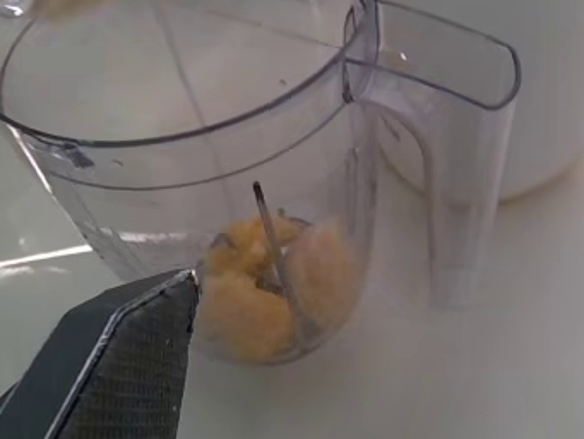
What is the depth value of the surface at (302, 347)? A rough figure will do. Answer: 13 in or so.
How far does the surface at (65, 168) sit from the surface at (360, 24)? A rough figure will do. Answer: Roughly 4 in in a straight line.
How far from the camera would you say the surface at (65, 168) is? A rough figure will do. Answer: The surface at (65, 168) sits about 7 in away.
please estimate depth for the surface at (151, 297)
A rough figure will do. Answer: About 3 in from the camera.
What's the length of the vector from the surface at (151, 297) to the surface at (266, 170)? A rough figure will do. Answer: The distance is about 5 in.
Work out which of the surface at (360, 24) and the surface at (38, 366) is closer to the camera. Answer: Pretty sure it's the surface at (38, 366).
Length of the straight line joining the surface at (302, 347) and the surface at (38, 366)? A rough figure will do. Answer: Best guess: 10 in.
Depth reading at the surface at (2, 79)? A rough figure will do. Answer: Estimated at 9 in.
